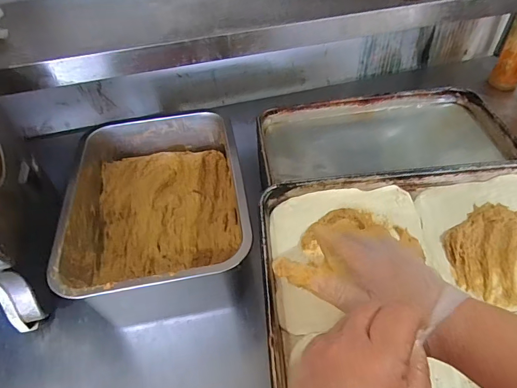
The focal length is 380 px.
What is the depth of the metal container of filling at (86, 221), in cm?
63.4
